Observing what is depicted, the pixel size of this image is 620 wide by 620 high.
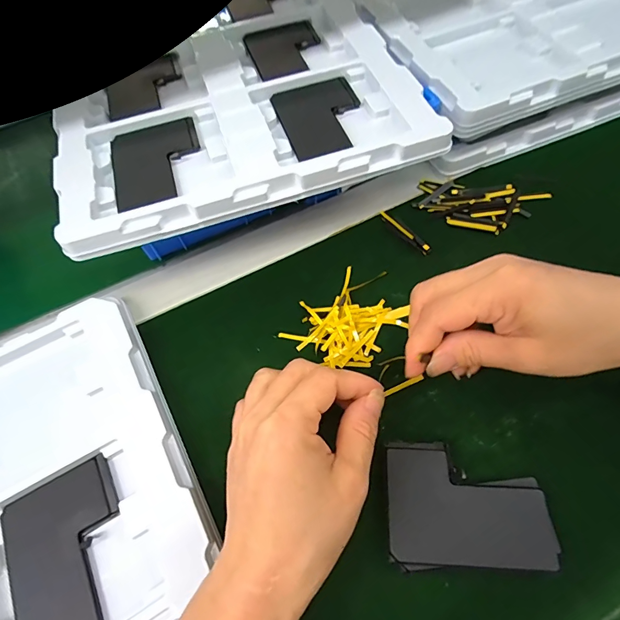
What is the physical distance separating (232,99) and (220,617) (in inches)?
13.06

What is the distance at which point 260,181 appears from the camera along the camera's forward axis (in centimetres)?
26.6

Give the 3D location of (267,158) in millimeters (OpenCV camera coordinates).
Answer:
(-30, -107, 275)

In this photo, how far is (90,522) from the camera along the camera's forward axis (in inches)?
9.16

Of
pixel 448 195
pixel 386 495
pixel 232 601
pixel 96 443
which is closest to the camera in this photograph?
pixel 232 601

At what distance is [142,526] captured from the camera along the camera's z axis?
227mm

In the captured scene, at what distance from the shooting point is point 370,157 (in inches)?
10.89

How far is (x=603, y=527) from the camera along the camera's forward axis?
0.741 ft

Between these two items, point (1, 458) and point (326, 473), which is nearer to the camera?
point (326, 473)

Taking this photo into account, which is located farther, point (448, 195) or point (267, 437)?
point (448, 195)

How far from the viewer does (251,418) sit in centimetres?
20.4

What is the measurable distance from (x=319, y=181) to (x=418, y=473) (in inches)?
7.89

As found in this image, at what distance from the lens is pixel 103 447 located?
9.92 inches

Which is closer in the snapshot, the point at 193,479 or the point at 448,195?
the point at 193,479

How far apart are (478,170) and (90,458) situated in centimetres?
38.8

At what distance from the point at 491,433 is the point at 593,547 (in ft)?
0.249

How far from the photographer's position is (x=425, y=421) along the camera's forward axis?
0.259 meters

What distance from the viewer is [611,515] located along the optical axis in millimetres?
229

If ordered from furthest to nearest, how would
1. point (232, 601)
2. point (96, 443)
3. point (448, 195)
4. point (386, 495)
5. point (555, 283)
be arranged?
point (448, 195) > point (96, 443) > point (386, 495) > point (555, 283) > point (232, 601)

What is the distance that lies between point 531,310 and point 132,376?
0.247m

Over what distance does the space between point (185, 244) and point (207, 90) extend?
4.97 inches

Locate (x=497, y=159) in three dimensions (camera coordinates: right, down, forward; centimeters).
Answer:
(17.5, -14.0, 36.3)

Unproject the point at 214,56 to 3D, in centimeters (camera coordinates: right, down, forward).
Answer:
(-8.3, -22.1, 34.0)
